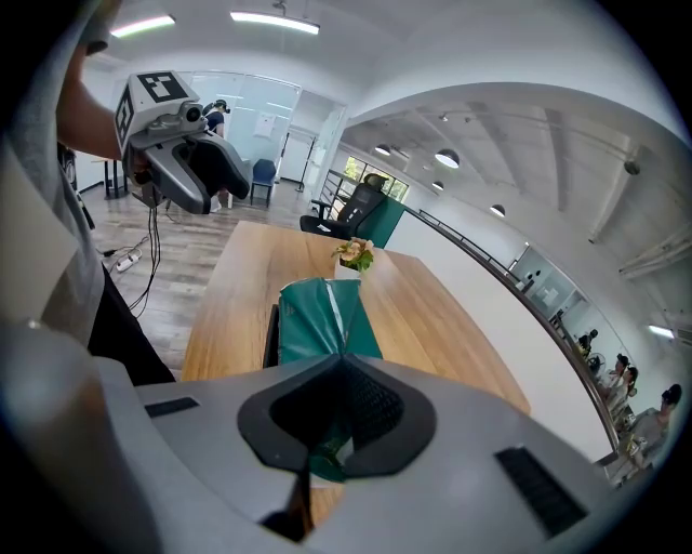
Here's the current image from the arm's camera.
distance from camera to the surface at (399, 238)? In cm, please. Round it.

Close to 122cm.

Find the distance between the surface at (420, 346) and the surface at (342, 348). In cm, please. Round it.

That's roughly 39cm.

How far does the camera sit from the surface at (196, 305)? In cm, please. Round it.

Maybe 92cm.

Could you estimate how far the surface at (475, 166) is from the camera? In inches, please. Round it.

Its depth is about 160in.

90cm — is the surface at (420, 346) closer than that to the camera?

Yes

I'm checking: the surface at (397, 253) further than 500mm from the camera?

Yes

